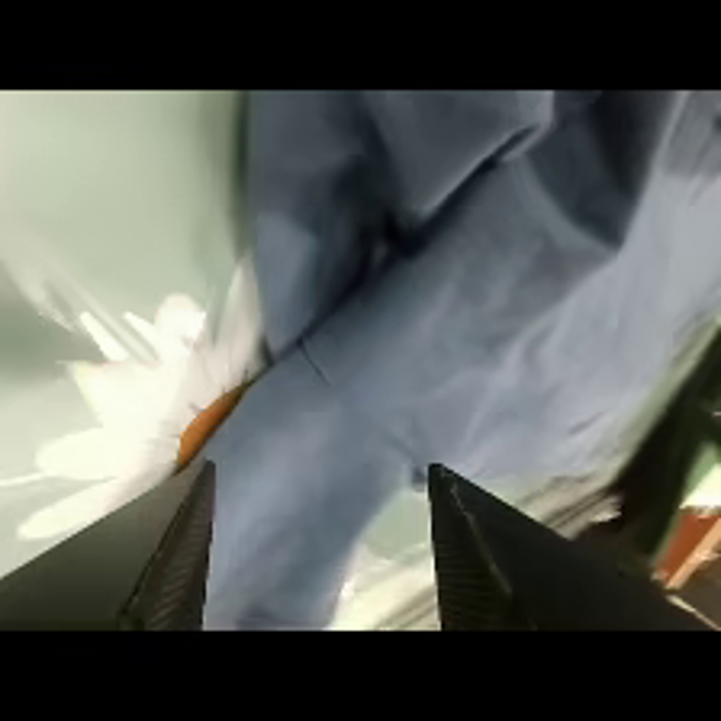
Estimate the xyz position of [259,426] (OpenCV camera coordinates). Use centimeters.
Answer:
(-2.2, 1.5, 22.0)

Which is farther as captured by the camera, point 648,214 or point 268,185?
point 648,214

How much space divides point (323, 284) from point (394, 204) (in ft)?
0.091

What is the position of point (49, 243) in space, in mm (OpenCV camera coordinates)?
(-51, -23, 139)

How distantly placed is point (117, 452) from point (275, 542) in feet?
0.322

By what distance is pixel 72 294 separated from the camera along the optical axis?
0.490ft

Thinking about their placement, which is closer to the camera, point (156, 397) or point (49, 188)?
point (49, 188)

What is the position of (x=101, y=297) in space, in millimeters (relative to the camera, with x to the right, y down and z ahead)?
(-47, -15, 155)

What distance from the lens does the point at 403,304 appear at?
9.09 inches

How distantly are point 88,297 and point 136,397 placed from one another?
0.034m

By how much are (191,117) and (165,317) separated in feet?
0.148

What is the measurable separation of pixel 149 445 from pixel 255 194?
0.069 m

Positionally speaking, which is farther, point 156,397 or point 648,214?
point 648,214

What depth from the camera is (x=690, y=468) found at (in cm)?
74.0

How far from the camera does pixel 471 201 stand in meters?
0.237

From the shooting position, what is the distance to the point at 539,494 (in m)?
0.553

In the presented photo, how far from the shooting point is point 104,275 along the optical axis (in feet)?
0.499

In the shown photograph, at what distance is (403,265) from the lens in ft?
0.734

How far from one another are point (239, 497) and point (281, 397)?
0.035 meters

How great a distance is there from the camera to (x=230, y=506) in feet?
0.760

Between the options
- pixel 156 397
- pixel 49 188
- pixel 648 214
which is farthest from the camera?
pixel 648 214

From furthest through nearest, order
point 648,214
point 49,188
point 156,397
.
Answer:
1. point 648,214
2. point 156,397
3. point 49,188

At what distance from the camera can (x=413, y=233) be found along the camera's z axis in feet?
0.718
